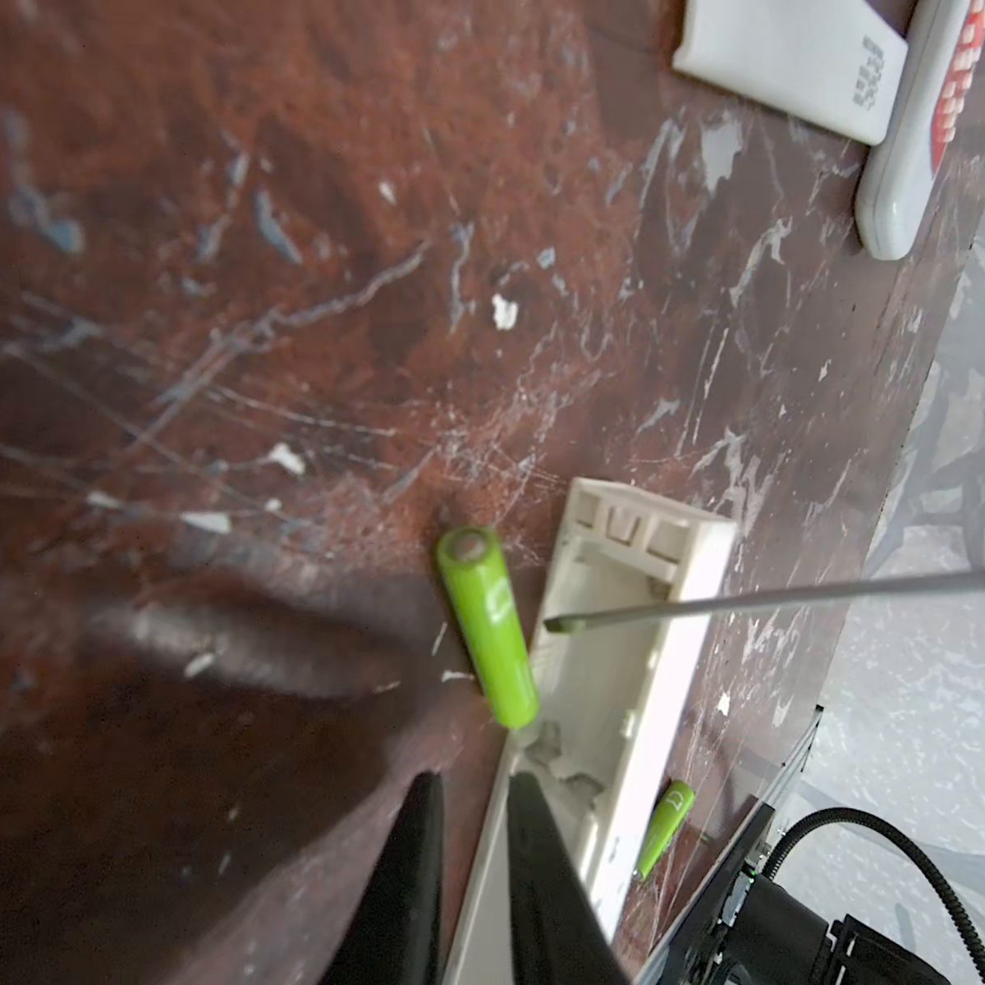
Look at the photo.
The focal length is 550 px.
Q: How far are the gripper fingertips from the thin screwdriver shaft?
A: 0.047 m
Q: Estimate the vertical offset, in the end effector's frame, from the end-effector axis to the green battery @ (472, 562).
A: up 0.038 m
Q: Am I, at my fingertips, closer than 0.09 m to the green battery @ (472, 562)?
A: yes
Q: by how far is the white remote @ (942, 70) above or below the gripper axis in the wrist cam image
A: up 0.124 m
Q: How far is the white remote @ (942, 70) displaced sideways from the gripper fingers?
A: right 0.165 m
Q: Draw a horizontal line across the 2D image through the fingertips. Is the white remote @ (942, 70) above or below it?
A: above
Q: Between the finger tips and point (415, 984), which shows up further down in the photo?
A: point (415, 984)
